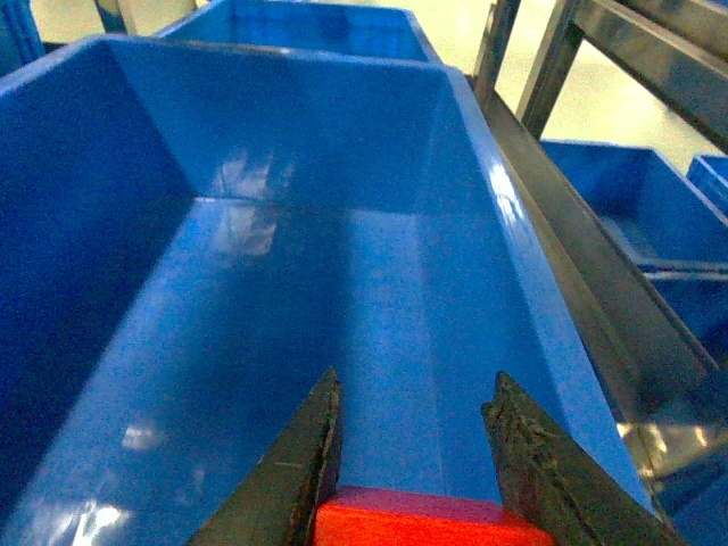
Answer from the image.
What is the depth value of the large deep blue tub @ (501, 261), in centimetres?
Roughly 23.6 cm.
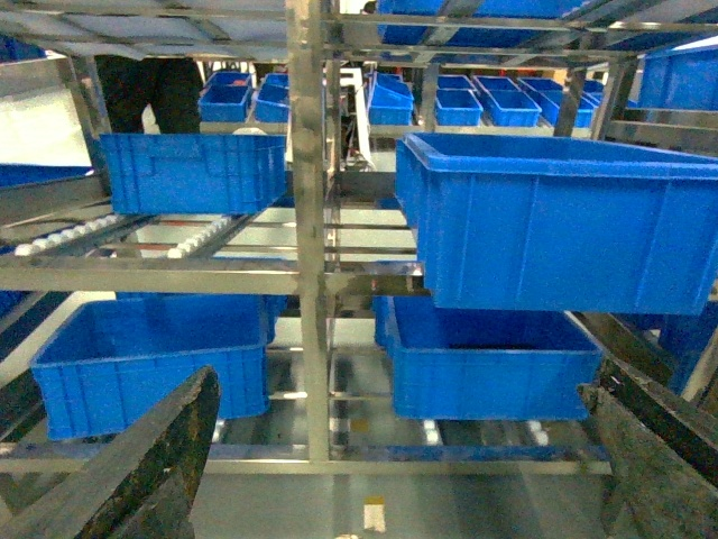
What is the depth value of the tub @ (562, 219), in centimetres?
Roughly 48.3 cm.
